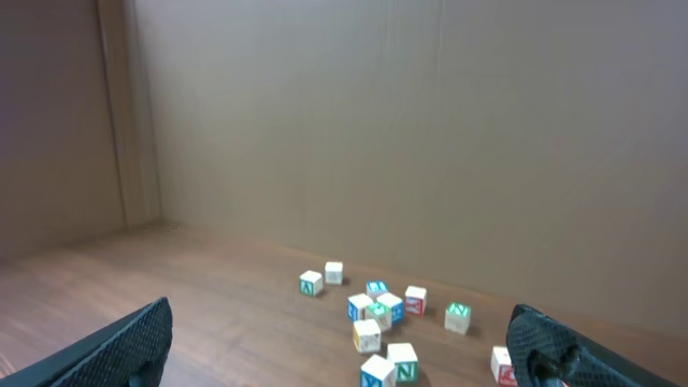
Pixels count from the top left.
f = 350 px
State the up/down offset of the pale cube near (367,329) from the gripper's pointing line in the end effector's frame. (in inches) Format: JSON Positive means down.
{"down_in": 11.3}
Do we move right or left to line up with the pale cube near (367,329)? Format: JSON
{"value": "right"}
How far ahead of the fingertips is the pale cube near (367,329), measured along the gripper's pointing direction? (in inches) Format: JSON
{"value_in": 10.8}
